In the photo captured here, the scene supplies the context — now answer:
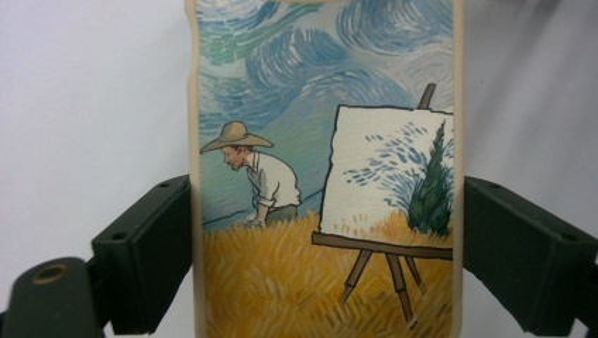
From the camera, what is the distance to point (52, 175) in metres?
0.189

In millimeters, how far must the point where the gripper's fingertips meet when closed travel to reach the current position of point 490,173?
98

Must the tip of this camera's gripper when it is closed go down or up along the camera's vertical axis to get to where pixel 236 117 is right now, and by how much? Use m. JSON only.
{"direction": "up", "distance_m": 0.021}

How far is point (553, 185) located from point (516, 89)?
0.059 m

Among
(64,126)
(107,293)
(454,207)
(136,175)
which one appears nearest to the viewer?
(107,293)

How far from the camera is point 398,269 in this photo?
0.079 meters

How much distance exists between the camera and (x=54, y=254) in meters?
0.168

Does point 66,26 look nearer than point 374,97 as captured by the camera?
No

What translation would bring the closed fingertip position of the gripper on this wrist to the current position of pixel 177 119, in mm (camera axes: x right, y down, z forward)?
(-88, -40, 82)

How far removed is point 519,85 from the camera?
174mm

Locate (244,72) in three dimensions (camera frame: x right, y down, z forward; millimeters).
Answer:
(-14, -25, 79)

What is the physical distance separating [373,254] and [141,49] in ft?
0.747

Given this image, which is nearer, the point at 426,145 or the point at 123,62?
the point at 426,145

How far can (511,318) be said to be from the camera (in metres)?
0.131

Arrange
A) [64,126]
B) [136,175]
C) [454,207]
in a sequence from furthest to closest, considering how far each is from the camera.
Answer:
[64,126] → [136,175] → [454,207]

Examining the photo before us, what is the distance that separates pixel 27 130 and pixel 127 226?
210mm

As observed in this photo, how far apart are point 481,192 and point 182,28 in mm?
230

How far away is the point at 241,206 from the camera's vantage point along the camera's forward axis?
79 millimetres

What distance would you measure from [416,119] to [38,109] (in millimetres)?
253

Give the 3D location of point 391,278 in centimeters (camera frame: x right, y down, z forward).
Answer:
(2.4, 2.8, 7.9)

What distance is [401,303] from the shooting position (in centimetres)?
8.0

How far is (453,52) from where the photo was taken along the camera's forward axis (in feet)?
0.260

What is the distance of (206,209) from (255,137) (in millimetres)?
23

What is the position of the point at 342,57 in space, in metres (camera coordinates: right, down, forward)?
(0.011, -0.029, 0.078)

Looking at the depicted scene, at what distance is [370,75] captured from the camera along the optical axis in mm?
78

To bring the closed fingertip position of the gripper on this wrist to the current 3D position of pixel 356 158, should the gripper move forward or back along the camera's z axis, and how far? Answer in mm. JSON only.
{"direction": "back", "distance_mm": 35}
